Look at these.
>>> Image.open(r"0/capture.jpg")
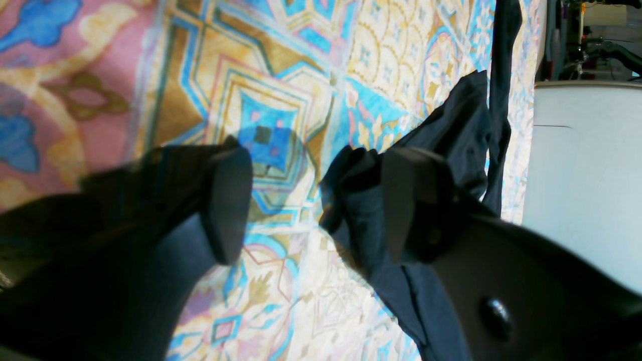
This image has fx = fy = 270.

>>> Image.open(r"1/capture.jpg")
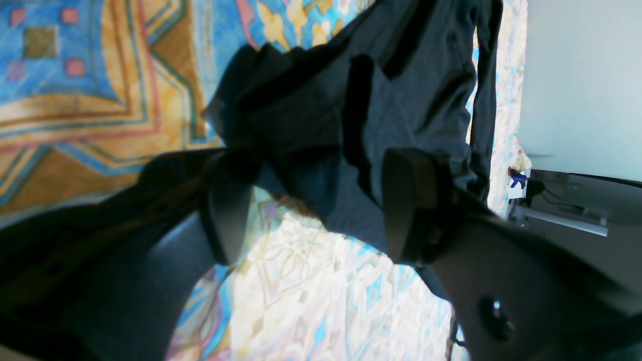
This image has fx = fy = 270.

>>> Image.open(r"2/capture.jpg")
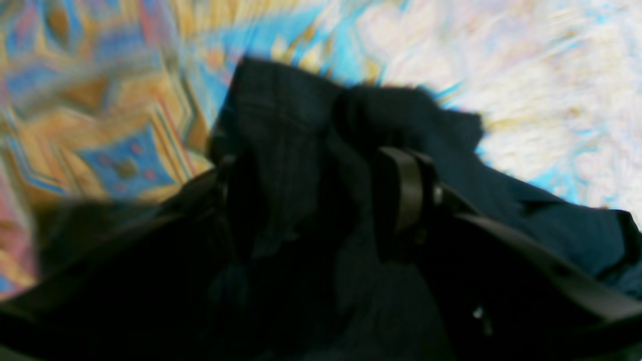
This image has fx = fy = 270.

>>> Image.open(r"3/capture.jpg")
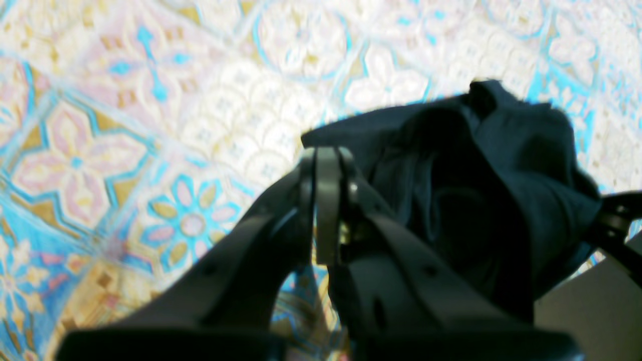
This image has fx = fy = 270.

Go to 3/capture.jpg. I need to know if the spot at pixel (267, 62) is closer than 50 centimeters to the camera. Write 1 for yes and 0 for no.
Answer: 1
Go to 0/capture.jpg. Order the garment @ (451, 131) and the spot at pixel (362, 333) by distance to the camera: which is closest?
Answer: the spot at pixel (362, 333)
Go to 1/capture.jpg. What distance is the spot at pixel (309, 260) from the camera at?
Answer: approx. 15.9 centimeters
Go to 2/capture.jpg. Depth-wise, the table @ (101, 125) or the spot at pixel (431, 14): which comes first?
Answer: the table @ (101, 125)
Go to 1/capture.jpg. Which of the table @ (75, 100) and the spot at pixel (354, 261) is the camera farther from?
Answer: the spot at pixel (354, 261)
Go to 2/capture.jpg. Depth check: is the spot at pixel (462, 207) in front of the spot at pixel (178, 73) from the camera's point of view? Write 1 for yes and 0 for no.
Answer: 1
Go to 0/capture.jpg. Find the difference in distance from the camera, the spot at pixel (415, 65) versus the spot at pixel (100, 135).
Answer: approx. 13.5 centimeters
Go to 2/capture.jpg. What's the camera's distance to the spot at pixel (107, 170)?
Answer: approx. 12.2 centimeters
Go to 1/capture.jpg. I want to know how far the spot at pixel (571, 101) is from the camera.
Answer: approx. 75.9 centimeters
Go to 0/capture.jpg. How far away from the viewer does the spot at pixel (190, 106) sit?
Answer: approx. 9.7 centimeters
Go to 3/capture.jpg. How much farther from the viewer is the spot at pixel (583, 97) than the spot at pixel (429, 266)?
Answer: approx. 22.9 centimeters
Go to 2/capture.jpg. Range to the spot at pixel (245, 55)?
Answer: approx. 14.4 centimeters
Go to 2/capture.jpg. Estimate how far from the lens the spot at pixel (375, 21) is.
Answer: approx. 17.2 centimeters
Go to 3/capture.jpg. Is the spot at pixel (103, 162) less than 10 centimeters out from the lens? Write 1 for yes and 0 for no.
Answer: 0
